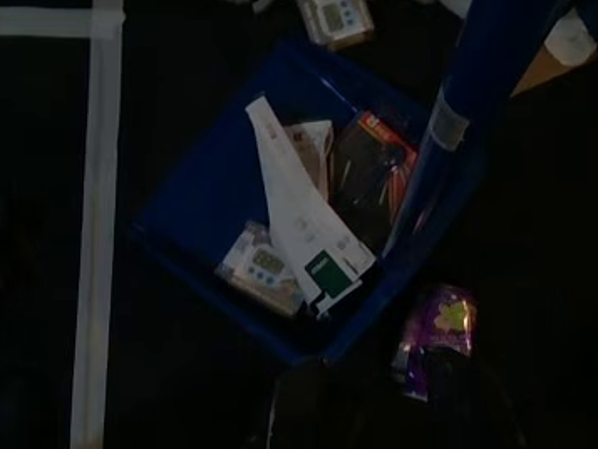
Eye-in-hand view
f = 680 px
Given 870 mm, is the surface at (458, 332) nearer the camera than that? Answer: yep
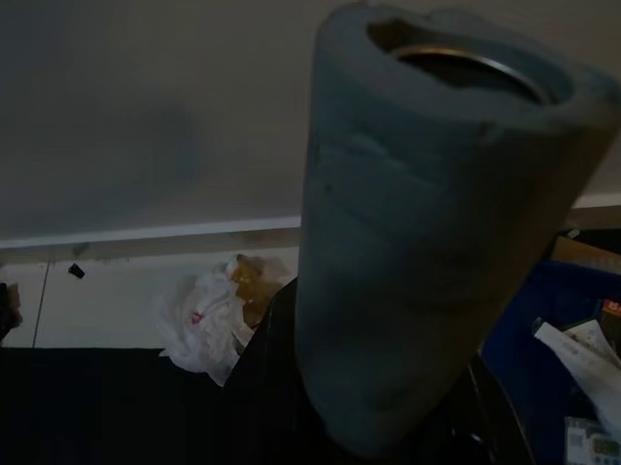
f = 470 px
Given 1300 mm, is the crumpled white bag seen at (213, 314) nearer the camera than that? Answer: yep
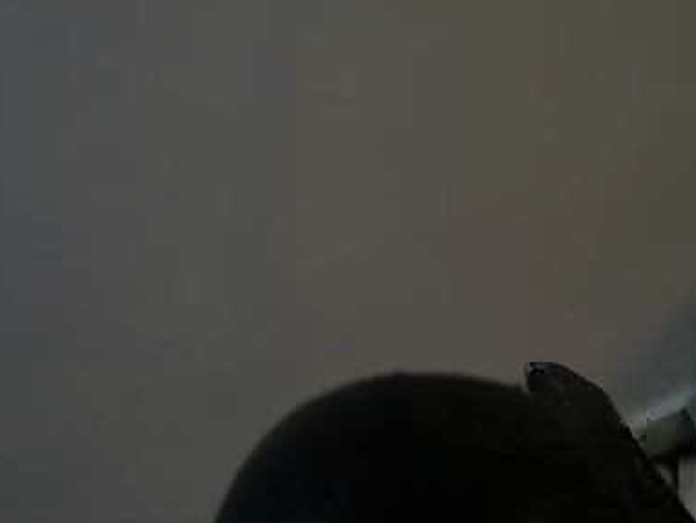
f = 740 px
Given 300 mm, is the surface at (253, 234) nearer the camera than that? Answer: nope
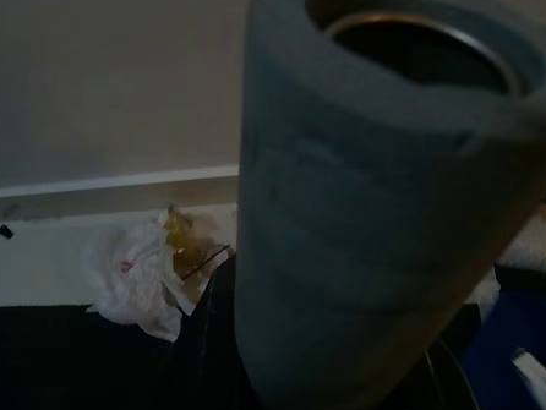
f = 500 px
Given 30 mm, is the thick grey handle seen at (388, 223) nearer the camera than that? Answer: nope
